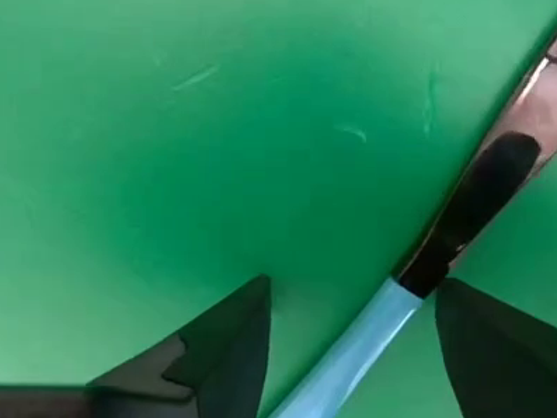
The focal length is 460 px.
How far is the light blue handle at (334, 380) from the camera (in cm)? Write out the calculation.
True size ≈ 1.2 cm
Endpoints: (315, 366), (350, 392)
Size in pixels = √((350 - 315)² + (392 - 366)²) = 44 px
Depth = focal length · true size / size in pixels = 460 · 1.2 / 44 = 12.5 cm
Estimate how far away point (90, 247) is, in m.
0.107
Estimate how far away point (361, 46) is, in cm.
9.5
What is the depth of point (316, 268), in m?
0.110
